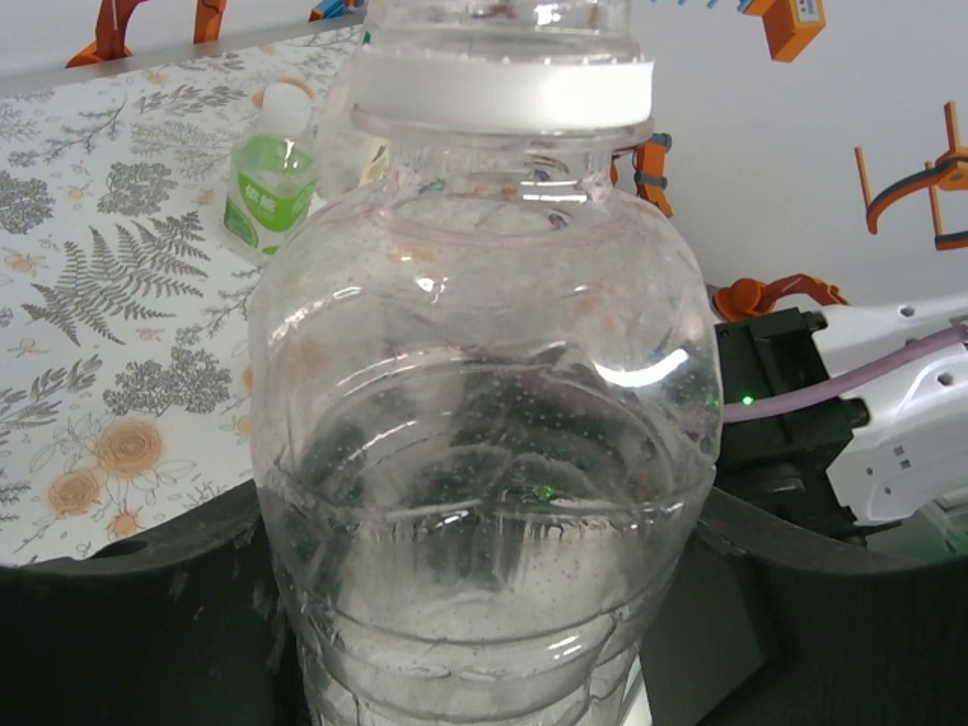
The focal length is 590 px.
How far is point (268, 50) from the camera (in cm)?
66.5
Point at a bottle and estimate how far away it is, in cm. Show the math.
Pixel: (274, 162)
Opposite edges: (231, 169), (315, 179)
Size in the image = √((315 - 231)² + (179 - 169)²) = 85 px
True size ≈ 6.2 cm
Distance from the camera = focal length × true size / size in the image = 590 × 6.2 / 85 = 43.0 cm
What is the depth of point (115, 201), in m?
0.494
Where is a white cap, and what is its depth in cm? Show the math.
Pixel: (288, 105)
Opposite edges: (283, 136), (290, 84)
Size in the image = √((290 - 283)² + (136 - 84)²) = 52 px
True size ≈ 3.6 cm
Distance from the camera = focal length × true size / size in the image = 590 × 3.6 / 52 = 40.8 cm
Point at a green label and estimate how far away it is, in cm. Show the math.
Pixel: (277, 212)
Opposite edges: (244, 202), (306, 207)
Size in the image = √((306 - 244)² + (207 - 202)²) = 62 px
True size ≈ 4.7 cm
Distance from the camera = focal length × true size / size in the image = 590 × 4.7 / 62 = 44.7 cm
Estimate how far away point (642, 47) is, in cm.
72.6
